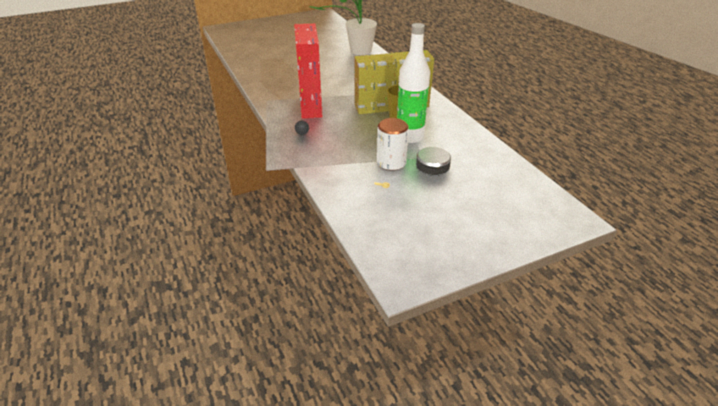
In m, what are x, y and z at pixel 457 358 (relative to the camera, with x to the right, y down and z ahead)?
(0.355, 0.558, 1.840)

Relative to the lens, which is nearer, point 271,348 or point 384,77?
point 384,77

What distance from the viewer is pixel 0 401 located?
1707mm

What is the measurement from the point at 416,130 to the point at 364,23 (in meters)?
0.64

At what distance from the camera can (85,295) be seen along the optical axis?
6.779 feet

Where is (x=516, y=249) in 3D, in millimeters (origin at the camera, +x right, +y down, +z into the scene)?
(322, 95, 1048)

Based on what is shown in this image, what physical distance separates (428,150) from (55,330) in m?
1.59

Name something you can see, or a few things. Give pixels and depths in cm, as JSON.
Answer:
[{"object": "can", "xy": [433, 161], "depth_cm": 123.6}, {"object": "box", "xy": [308, 70], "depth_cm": 137.7}, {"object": "bottle", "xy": [414, 86], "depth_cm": 126.4}]

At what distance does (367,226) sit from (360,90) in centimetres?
49.7

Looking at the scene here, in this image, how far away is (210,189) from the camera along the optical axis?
2623 mm

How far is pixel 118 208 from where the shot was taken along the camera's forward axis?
8.199 feet

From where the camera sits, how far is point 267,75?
5.542 feet

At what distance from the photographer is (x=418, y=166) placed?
1.25 metres

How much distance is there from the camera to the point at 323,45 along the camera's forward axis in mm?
1894

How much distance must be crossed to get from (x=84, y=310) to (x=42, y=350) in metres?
0.20

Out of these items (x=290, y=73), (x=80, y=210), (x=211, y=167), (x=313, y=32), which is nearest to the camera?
(x=313, y=32)

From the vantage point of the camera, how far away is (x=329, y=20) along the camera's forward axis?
2.10 metres

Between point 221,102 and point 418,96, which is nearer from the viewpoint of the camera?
point 418,96
